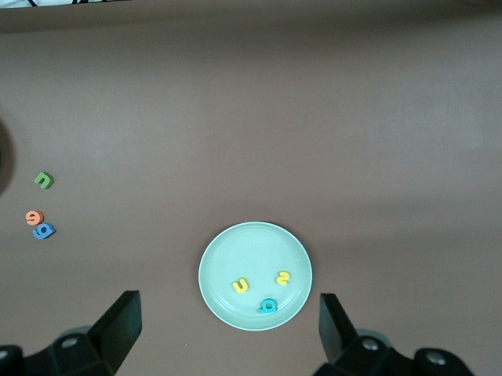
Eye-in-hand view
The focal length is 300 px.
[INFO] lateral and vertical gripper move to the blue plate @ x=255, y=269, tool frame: 2 cm to the right, 13 cm down
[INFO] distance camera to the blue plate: 55 cm
